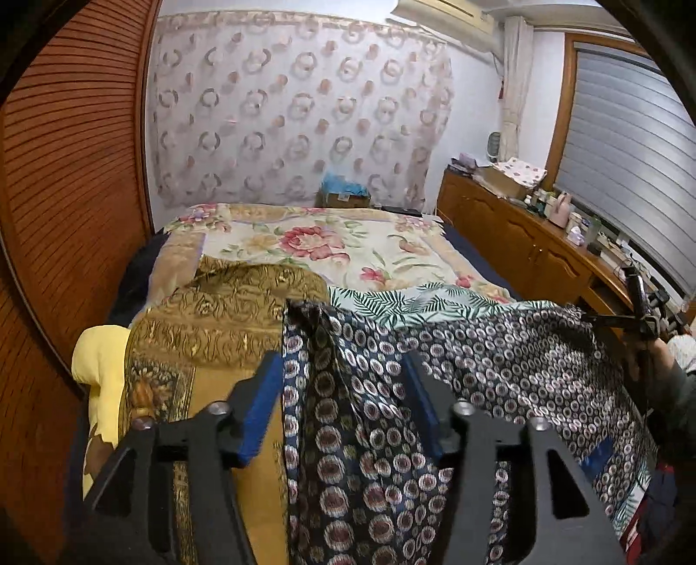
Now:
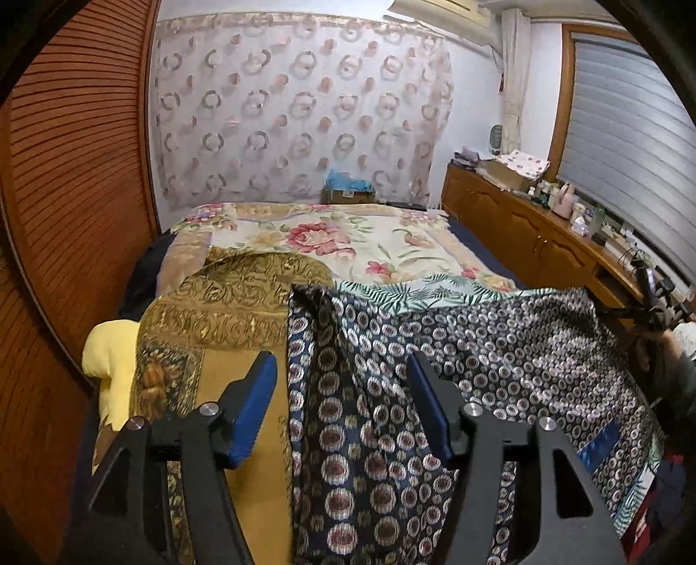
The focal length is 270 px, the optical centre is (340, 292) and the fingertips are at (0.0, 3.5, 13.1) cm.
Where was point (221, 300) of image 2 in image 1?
[212, 315]
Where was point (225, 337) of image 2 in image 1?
[217, 355]
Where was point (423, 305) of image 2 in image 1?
[420, 319]
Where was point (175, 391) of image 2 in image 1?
[166, 415]
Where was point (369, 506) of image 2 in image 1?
[368, 536]
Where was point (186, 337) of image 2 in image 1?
[176, 354]
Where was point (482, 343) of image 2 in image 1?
[479, 360]
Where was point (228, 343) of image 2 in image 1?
[219, 361]
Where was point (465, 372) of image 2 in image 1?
[462, 390]
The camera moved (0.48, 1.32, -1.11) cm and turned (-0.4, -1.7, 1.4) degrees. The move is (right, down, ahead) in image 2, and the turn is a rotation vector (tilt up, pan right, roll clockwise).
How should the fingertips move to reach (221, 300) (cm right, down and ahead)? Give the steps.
In image 1: (212, 315)
Lens distortion: small
Corrected for the turn = (212, 315) rotated by (0.4, 1.7, -1.4) degrees = (222, 316)
Shift in y = 316 - 300 = 16 px
Pixels from centre = 316 - 292 = 24 px
Depth = (focal length × move down - pixels from centre × move ahead) / shift = (270 × 1.32 - 24 × (-1.11)) / 16 = (356.4 - (-26.64)) / 16 = 383.04 / 16 = 23.9 cm
Right of the camera ≈ -11.4 cm
Down from the camera ≈ 0.8 cm
From the fingertips = (right, down, depth) - fingertips = (-11.4, 0.8, 23.9) - (0.0, 3.5, 13.1) = (-11.4, -2.7, 10.8) cm
Between the fingers? no
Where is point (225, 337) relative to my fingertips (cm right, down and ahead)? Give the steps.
In image 1: (217, 355)
Lens distortion: too large to triangulate
Estimated depth ≈ 20.9 cm
Right of the camera ≈ -9.6 cm
Down from the camera ≈ 3.8 cm
From the fingertips = (right, down, depth) - fingertips = (-9.6, 3.8, 20.9) - (0.0, 3.5, 13.1) = (-9.6, 0.3, 7.8) cm
Between the fingers? no
